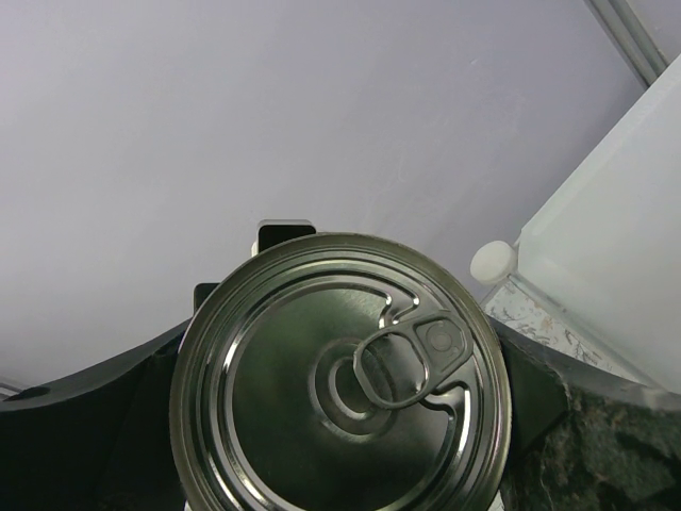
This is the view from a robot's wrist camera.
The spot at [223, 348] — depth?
0.102 m
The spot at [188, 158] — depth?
0.583 m
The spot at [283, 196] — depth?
0.635 m
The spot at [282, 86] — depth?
0.575 m
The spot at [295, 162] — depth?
0.619 m
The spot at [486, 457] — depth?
0.093 m
